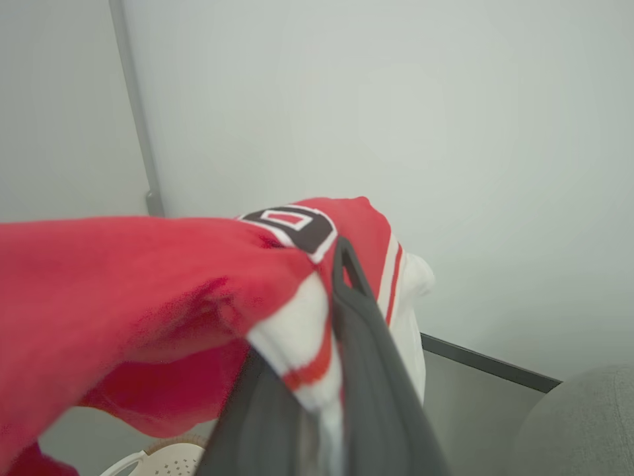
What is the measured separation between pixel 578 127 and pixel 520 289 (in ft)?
1.00

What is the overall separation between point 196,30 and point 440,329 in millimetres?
843

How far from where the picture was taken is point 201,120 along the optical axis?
77.5 cm

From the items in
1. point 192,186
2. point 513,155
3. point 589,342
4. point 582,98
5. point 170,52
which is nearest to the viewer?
point 582,98

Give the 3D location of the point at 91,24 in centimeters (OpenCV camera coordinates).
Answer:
(-48.8, -46.4, 67.1)

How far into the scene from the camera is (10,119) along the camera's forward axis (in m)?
0.59

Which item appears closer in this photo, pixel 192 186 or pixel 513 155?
pixel 513 155

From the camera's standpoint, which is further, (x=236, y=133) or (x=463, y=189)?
(x=236, y=133)

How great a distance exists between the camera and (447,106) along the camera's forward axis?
545 mm

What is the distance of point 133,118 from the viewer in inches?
32.25

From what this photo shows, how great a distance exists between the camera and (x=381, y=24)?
52.9 centimetres

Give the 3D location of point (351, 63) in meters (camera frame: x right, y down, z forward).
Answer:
(0.061, -0.309, 0.577)

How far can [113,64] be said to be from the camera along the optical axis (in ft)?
2.42

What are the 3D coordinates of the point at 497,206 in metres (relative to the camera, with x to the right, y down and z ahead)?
(0.319, -0.056, 0.585)

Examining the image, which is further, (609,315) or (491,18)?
(609,315)

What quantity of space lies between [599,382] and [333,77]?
1.964 feet

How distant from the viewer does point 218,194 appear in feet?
2.81

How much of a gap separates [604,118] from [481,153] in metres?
0.17

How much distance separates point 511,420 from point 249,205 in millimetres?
741

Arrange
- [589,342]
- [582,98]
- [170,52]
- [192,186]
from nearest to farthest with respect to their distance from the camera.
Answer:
[582,98] → [589,342] → [170,52] → [192,186]

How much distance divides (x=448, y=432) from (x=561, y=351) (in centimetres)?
27.8

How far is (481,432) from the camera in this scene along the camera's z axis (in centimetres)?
64.9

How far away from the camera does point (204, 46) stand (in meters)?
0.68
